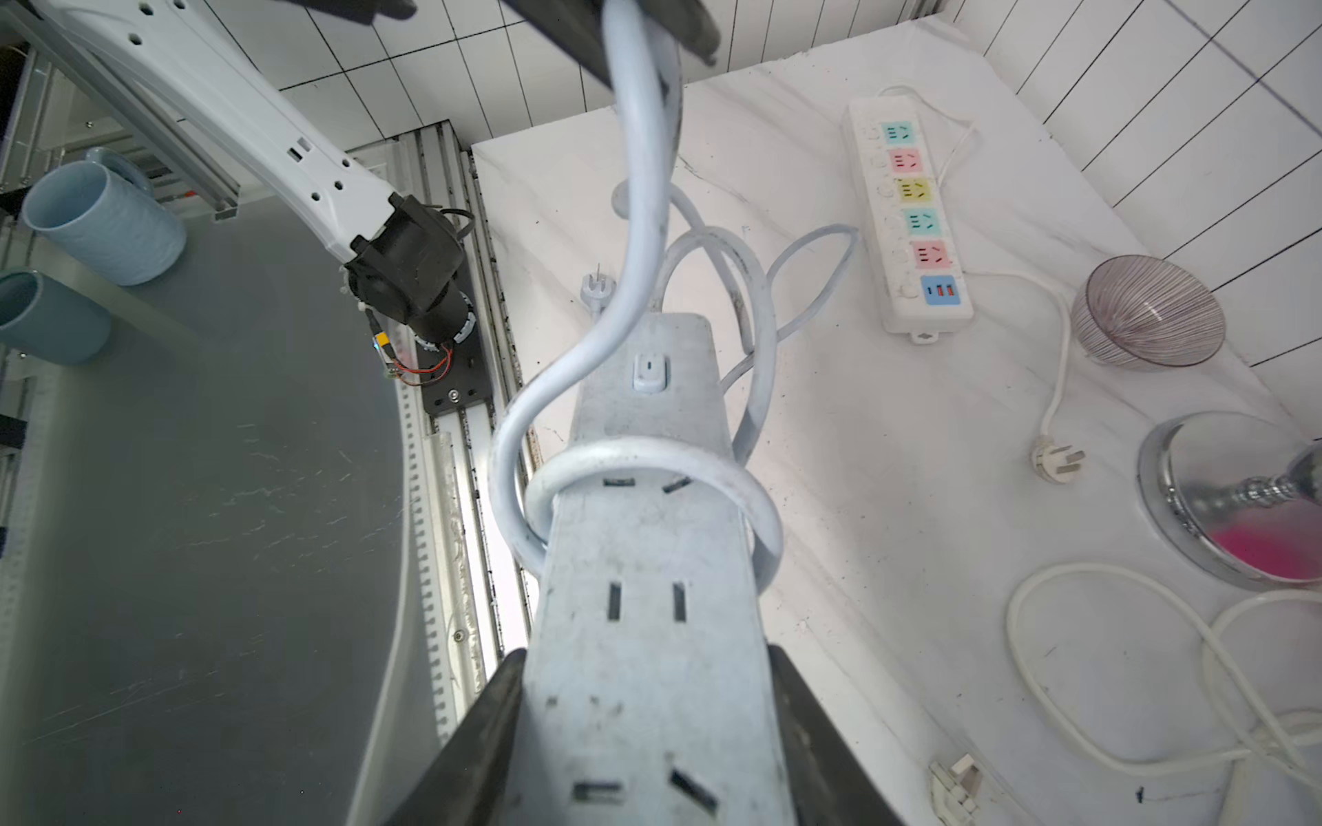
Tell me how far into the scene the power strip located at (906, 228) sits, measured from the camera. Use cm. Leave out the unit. 50.5
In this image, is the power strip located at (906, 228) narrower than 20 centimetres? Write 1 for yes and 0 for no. 1
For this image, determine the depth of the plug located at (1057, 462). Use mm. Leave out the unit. 415
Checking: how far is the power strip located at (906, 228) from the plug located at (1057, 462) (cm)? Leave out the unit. 26.2
